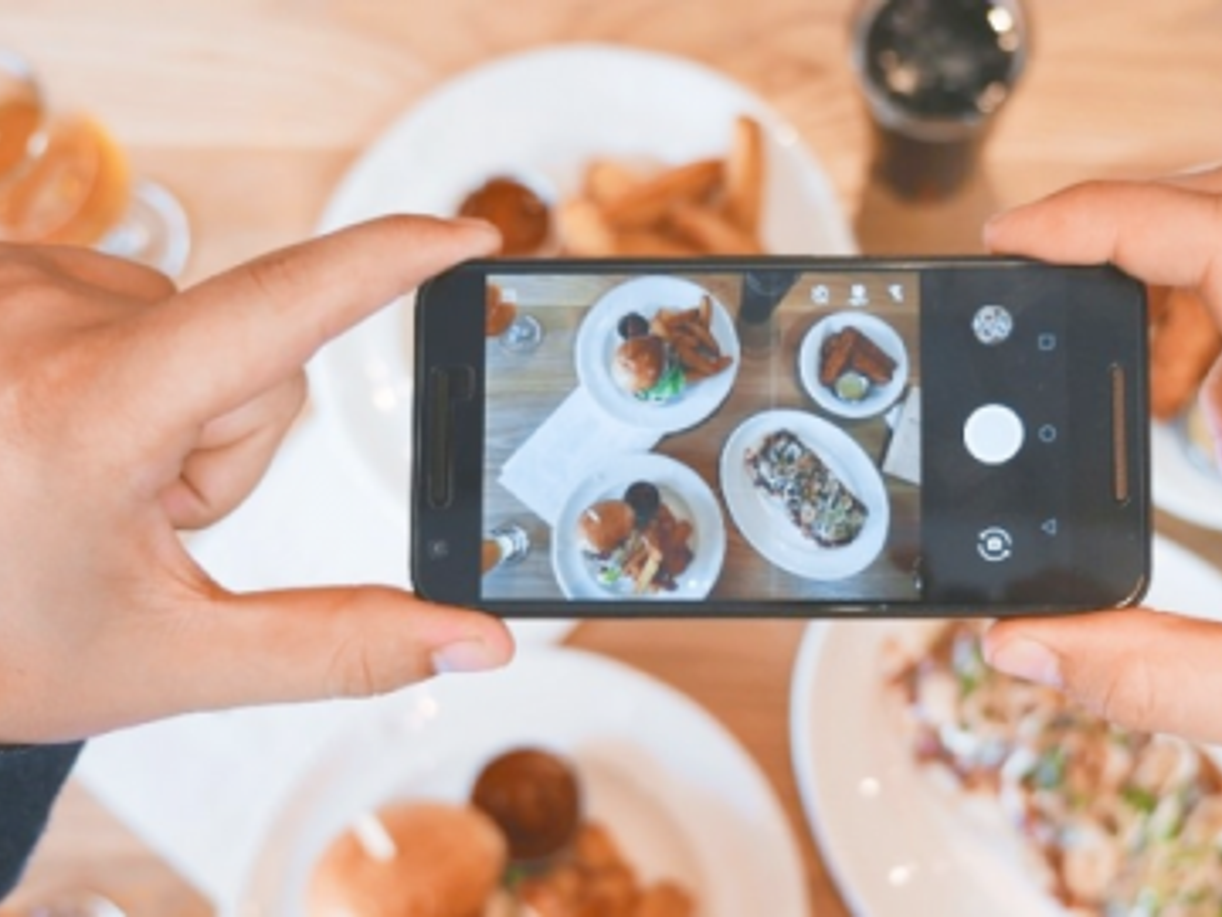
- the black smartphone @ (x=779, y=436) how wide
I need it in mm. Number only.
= 71
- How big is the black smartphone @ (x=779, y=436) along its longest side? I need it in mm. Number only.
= 146
